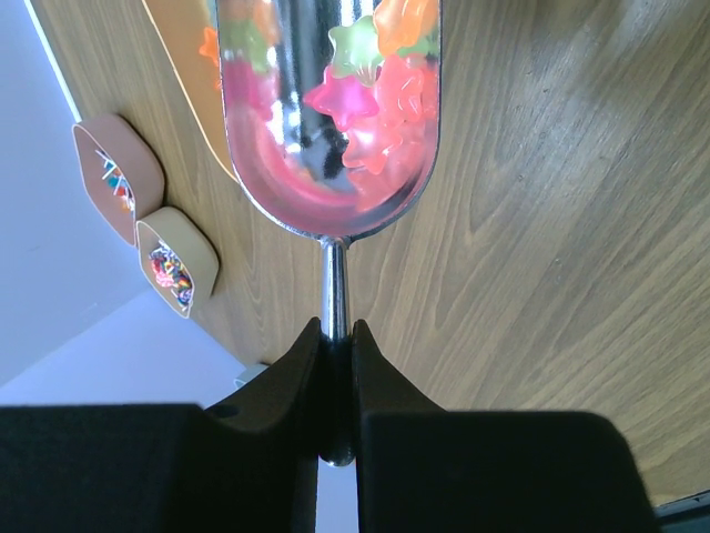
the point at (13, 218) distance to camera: 58.0 cm.
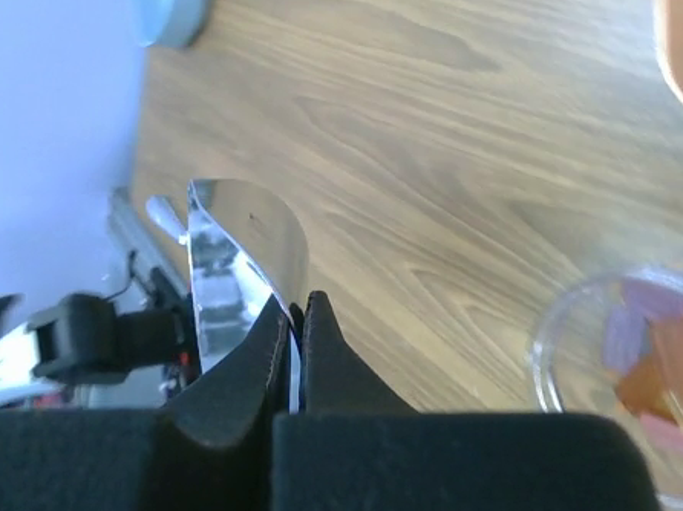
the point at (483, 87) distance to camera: 32.2 cm.
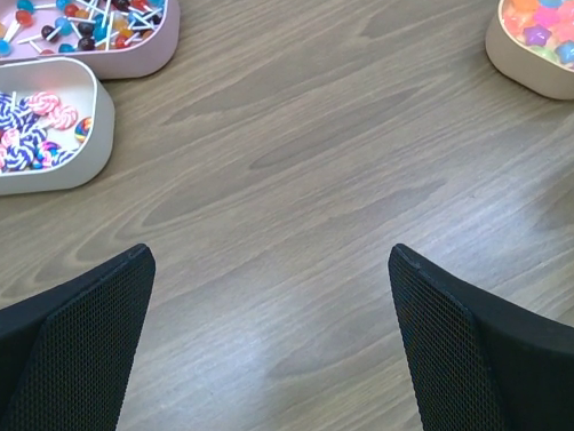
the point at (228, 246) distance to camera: 34.2 cm.
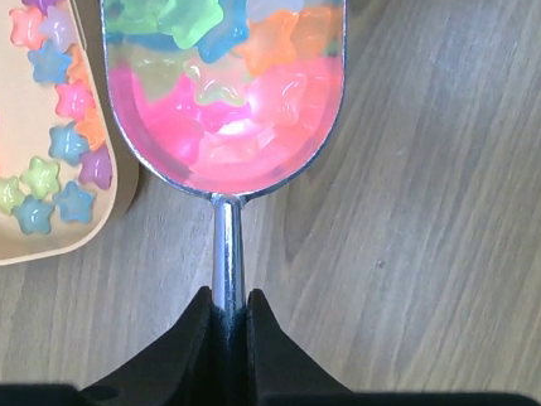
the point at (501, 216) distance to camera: 25.3 cm.
